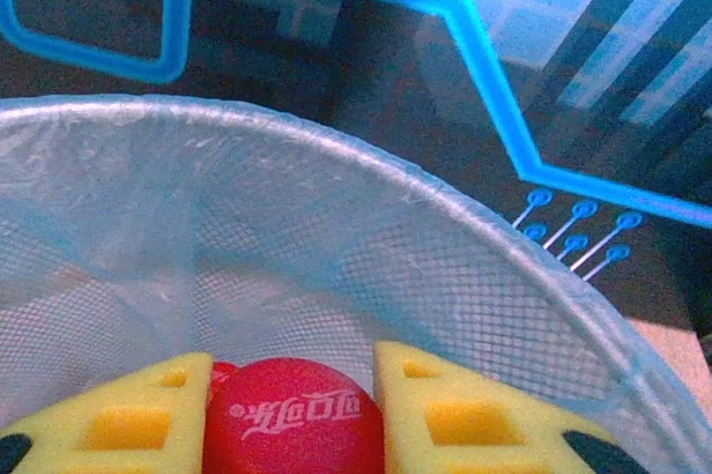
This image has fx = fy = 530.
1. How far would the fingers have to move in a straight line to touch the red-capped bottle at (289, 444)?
0.8 in.
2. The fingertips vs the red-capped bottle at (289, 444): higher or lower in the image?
Higher.
